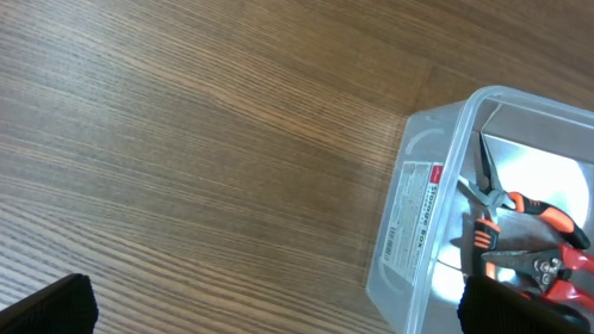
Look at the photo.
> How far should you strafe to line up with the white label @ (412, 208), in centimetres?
Right: 9.2 cm.
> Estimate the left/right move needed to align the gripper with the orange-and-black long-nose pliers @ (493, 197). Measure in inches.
Right: 7.1 in.
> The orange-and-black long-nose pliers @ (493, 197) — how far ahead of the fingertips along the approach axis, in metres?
About 0.210 m.
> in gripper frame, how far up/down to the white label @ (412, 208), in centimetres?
Down: 8.0 cm.
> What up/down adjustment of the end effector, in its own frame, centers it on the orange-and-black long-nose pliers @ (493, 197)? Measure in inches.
Down: 4.1 in.
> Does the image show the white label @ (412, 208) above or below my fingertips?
Above.
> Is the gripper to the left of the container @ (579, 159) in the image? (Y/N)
Y.
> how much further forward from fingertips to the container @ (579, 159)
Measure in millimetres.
About 250 mm.
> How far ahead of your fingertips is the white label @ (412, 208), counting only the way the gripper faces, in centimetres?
About 15.7 cm.
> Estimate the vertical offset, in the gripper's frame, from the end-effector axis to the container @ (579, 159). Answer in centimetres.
Down: 8.7 cm.
